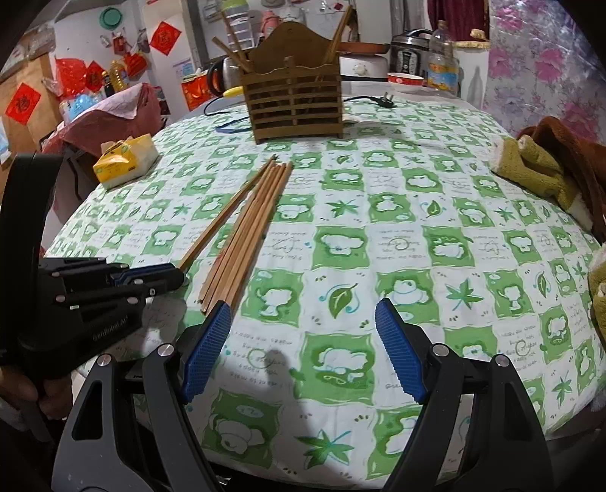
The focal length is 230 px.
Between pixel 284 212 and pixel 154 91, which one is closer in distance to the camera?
pixel 284 212

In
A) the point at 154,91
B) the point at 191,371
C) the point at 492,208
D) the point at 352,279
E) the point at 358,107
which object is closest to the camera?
the point at 191,371

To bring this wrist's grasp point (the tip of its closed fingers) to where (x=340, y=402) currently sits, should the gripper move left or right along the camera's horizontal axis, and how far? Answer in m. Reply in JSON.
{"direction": "right", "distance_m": 0.019}

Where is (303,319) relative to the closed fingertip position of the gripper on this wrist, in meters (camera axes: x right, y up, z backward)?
(-0.001, -0.014, -0.017)

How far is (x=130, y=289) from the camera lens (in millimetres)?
120

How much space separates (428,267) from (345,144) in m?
0.218

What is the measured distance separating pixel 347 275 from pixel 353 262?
0.012m

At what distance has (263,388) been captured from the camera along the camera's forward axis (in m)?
0.116

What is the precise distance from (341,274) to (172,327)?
134 millimetres

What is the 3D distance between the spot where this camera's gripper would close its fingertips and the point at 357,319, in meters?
0.038

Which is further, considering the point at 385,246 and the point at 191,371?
the point at 385,246

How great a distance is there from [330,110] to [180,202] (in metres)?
0.245

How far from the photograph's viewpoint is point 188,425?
4.4 cm

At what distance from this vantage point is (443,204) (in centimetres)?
20.1

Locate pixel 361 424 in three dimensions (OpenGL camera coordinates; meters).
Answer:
(0.031, -0.098, -0.095)

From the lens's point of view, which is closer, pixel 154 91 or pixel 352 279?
pixel 352 279

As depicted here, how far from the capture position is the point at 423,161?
0.258 meters

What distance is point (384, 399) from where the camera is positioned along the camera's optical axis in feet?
0.337

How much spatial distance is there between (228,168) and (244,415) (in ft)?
0.952

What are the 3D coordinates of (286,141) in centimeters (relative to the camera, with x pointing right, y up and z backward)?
(-2.7, 15.6, -33.5)

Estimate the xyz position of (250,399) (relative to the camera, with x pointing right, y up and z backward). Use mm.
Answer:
(-31, -92, -111)

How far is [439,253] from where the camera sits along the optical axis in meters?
0.165

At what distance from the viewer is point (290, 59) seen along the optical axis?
0.824 ft

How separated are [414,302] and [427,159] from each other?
8.30 inches

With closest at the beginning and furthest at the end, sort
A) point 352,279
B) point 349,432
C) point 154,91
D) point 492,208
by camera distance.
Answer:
point 349,432 < point 352,279 < point 492,208 < point 154,91

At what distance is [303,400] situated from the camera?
10.9 cm

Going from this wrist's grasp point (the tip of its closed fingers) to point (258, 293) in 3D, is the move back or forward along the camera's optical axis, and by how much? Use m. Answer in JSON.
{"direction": "forward", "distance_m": 0.034}
